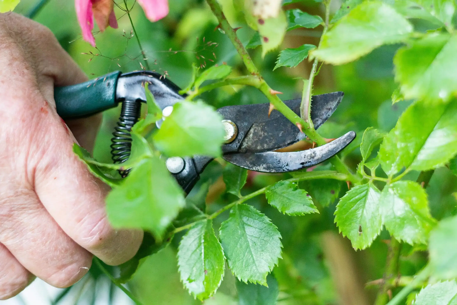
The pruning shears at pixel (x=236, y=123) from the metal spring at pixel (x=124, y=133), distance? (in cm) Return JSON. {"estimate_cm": 5}
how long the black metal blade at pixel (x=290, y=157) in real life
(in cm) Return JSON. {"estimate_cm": 6}
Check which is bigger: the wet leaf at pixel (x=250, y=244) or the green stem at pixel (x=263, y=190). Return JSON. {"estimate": "green stem"}
